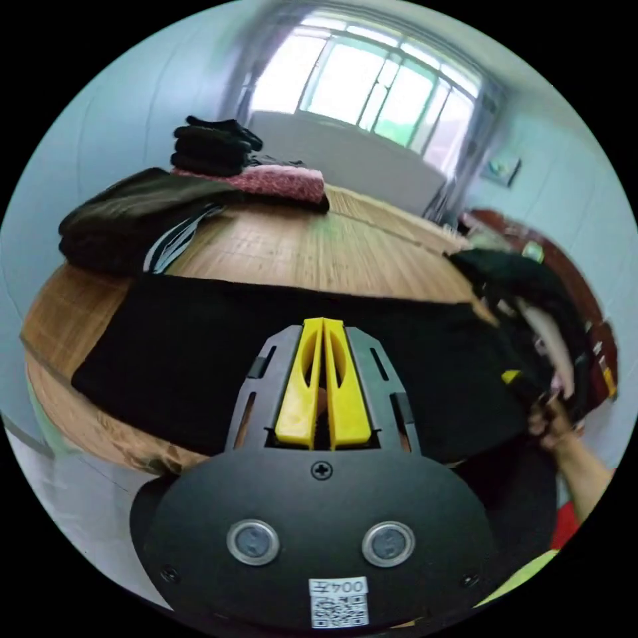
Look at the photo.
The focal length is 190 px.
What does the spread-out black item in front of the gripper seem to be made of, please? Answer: Soft fabric
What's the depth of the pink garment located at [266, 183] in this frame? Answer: 22.5 inches
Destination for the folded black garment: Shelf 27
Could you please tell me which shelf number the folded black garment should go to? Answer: Shelf 27
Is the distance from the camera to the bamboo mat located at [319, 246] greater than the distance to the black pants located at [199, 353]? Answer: Yes
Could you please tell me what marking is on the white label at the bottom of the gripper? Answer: The label has a black-and-white QR code with the number 004 beside it.
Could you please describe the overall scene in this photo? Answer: A gripper with yellow jaws is held over a dark garment spread on a light brown surface, with folded clothes stacked toward the back left. A hand reaches in from the right near a pile of more clothing. A bright window with curtains is on the far side of the room.
